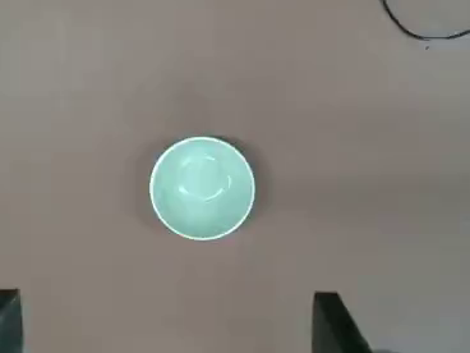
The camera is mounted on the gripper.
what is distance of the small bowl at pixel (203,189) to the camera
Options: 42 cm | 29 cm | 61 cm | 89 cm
61 cm
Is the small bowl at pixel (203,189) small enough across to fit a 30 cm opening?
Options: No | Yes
Yes
